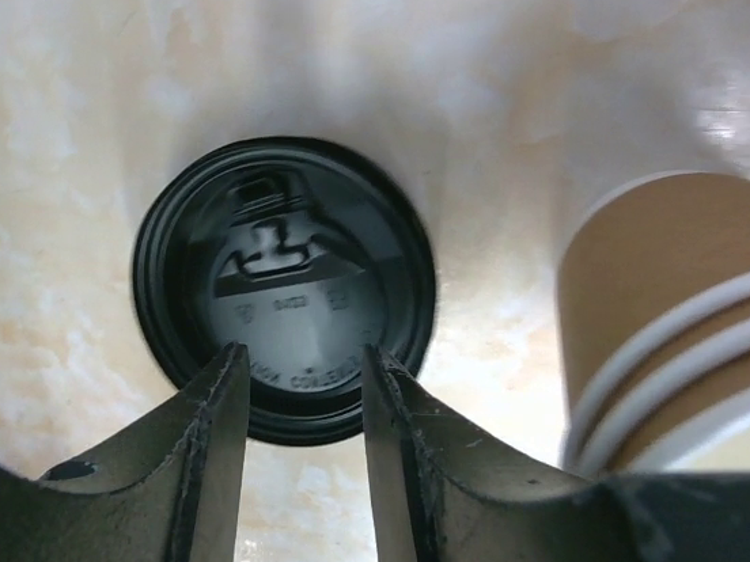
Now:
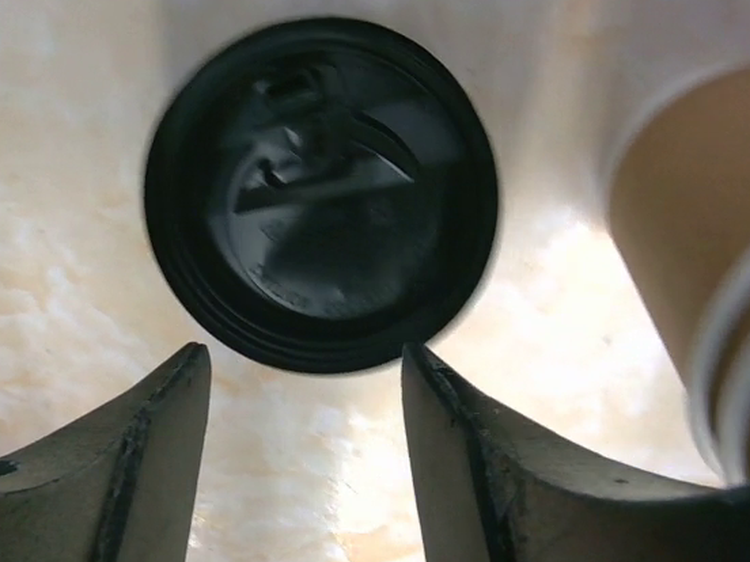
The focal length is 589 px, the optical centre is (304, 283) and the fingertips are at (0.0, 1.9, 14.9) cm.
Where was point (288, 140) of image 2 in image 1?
[257, 237]
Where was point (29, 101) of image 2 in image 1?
[52, 191]
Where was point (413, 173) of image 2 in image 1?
[366, 266]
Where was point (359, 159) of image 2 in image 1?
[317, 254]
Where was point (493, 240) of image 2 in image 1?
[434, 326]
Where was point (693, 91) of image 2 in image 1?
[632, 192]
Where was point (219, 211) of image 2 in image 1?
[201, 294]
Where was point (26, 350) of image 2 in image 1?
[50, 401]
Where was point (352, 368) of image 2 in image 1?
[324, 441]
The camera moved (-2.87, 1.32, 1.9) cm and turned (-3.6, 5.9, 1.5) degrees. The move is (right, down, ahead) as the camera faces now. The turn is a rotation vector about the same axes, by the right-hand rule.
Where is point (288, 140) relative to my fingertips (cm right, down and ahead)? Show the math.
In image 1: (257, 237)
Lens distortion: small
Without the rotation = (257, 237) rotated by (3.6, -5.9, -1.5) degrees = (193, 201)
Disparity in x = 193 - 288 = -95 px
Pixels from centre = 193 - 304 = -111 px
Depth = (focal length * move right - pixels from centre * move ahead) / disparity = (589 * (-2.87) - (-111) * 1.9) / (-95) = (-1690.43 - (-210.9)) / (-95) = -1479.53 / (-95) = 15.6 cm
Right of the camera = (x - centre x) * depth / focal length = (288 - 304) * 15.6 / 589 = -0.4 cm
Down from the camera = (y - centre y) * depth / focal length = (140 - 283) * 15.6 / 589 = -3.8 cm
From the fingertips = (right, down, depth) - fingertips = (-0.4, -3.8, 15.6) - (0.0, 1.9, 14.9) = (-0.4, -5.7, 0.7) cm
Between the fingers? no
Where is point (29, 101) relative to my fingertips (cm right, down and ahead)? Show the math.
In image 1: (52, 191)
Lens distortion: small
Without the rotation = (52, 191) rotated by (3.6, -5.9, -1.5) degrees = (-30, 155)
Disparity in x = -30 - 29 = -59 px
Pixels from centre = -30 - 304 = -334 px
Depth = (focal length * move right - pixels from centre * move ahead) / disparity = (589 * (-2.87) - (-334) * 1.9) / (-59) = (-1690.43 - (-634.6)) / (-59) = -1055.83 / (-59) = 17.9 cm
Right of the camera = (x - centre x) * depth / focal length = (29 - 304) * 17.9 / 589 = -8.4 cm
Down from the camera = (y - centre y) * depth / focal length = (101 - 283) * 17.9 / 589 = -5.5 cm
From the fingertips = (right, down, depth) - fingertips = (-8.4, -5.5, 17.9) - (0.0, 1.9, 14.9) = (-8.4, -7.4, 3.0) cm
Between the fingers? no
